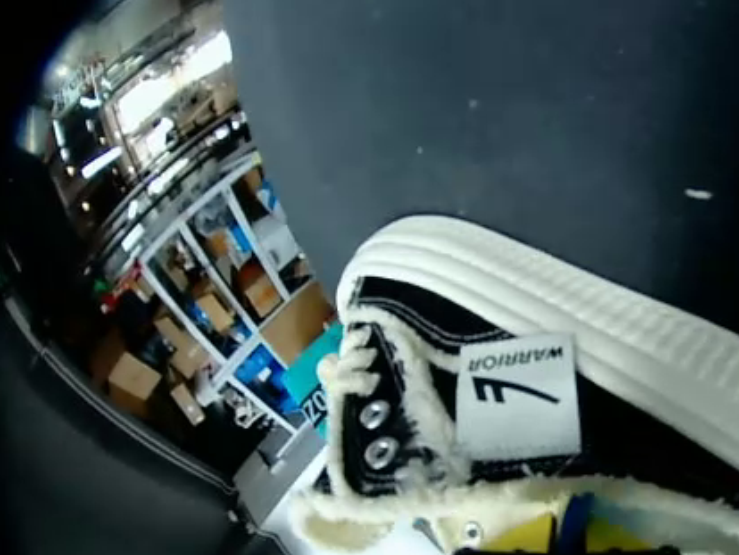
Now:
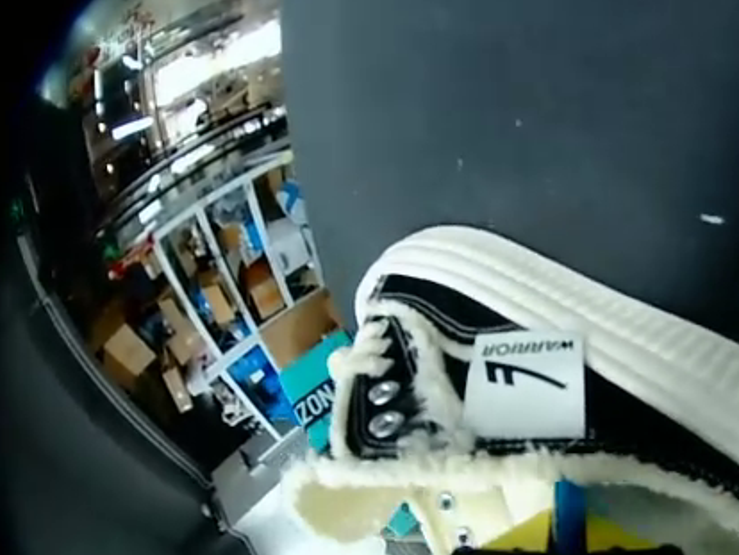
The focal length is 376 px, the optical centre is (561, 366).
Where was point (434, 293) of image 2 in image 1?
[413, 296]
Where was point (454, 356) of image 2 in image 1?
[441, 367]
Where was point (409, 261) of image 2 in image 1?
[383, 261]
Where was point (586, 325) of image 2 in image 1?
[573, 324]
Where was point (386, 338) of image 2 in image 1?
[370, 348]
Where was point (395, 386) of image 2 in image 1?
[385, 406]
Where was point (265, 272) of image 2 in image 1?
[257, 271]
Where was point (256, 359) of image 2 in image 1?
[261, 358]
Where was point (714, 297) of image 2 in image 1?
[707, 277]
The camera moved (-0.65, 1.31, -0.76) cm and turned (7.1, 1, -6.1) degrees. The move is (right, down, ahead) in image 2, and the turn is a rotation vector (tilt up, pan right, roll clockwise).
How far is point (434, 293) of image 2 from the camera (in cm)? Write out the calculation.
Same point in image 1: (413, 296)
Lens distortion: too large to triangulate
Depth ≈ 14.9 cm
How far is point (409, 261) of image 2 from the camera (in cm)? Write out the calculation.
Same point in image 1: (383, 261)
Lens distortion: too large to triangulate
Depth ≈ 16.0 cm
